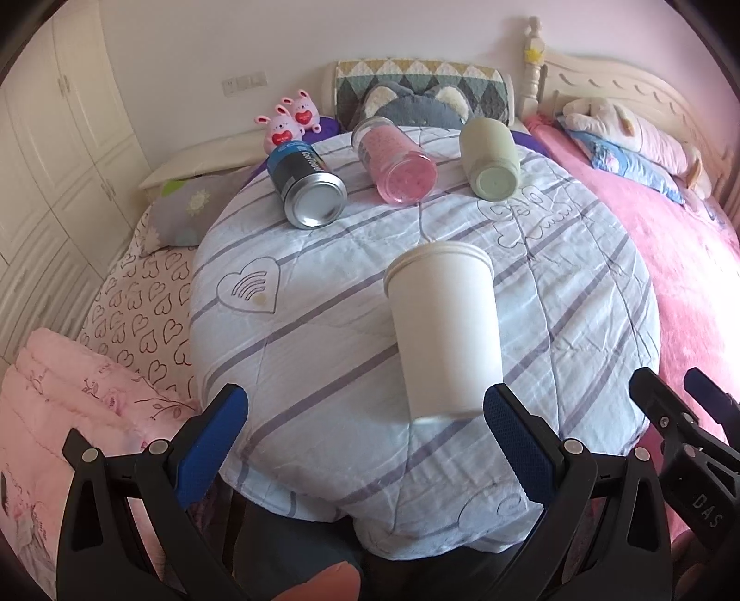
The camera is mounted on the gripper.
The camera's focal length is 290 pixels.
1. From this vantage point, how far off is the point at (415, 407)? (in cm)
~14.8 centimetres
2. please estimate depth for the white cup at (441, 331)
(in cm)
~14.9 centimetres
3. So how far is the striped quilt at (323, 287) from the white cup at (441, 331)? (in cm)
~12.0 centimetres
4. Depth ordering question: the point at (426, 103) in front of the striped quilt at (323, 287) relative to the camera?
no
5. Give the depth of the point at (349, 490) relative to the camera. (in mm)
~151 millimetres
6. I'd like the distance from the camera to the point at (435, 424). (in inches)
~6.5 inches
